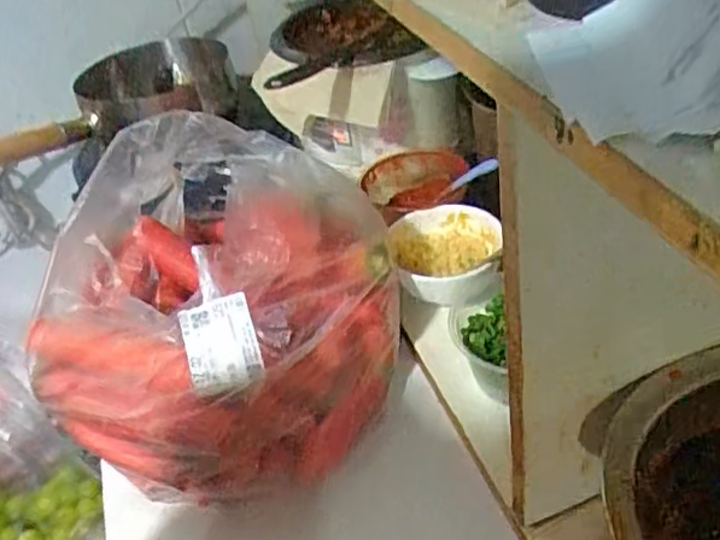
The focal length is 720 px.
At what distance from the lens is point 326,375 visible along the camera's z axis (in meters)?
0.549

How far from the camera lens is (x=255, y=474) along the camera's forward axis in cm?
52.0

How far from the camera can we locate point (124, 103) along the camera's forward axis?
71.5 centimetres

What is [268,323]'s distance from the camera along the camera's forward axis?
0.520 meters

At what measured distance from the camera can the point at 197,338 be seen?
1.702ft

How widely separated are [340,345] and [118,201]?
10.88 inches

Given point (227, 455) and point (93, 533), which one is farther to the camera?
point (93, 533)

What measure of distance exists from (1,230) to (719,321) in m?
0.939

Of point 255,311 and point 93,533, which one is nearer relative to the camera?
point 255,311

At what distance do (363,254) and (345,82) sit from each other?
0.186 meters

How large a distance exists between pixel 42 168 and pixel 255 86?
360 mm

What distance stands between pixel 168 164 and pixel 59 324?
186mm

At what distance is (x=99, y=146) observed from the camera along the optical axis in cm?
78.1

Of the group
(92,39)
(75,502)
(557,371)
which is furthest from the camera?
(75,502)

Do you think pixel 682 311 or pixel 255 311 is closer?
pixel 682 311

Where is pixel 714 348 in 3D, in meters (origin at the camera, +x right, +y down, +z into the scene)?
(0.213, 0.048, 0.420)

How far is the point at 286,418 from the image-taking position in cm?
52.7

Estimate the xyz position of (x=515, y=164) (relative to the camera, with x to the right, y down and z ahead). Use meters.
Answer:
(0.070, -0.047, 0.317)

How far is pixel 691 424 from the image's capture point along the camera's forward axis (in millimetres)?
414

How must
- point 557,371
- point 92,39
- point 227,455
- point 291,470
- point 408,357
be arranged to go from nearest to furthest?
point 557,371, point 227,455, point 291,470, point 408,357, point 92,39

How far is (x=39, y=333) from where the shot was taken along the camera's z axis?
589mm

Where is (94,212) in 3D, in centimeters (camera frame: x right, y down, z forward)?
(-24.8, -5.4, 68.4)

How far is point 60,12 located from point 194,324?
525 mm
